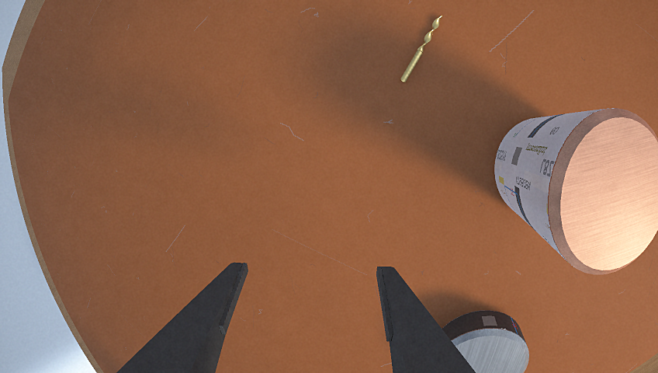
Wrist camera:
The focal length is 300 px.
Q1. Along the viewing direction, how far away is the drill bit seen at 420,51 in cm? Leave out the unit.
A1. 19.5

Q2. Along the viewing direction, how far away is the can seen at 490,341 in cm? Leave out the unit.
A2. 18.3

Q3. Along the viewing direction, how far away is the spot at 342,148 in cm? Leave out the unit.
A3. 23.0

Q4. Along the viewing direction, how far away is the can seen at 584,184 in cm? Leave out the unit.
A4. 8.9

